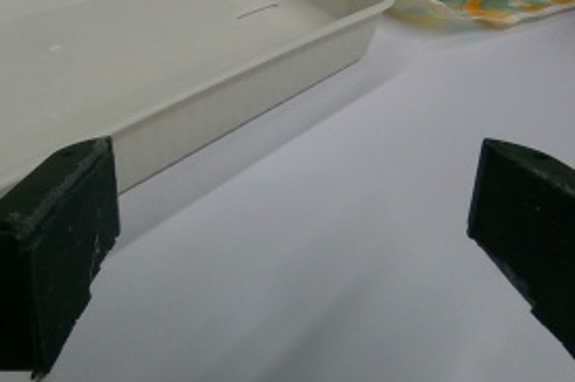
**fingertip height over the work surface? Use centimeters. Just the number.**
6.9

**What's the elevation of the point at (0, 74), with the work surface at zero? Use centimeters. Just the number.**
0.0

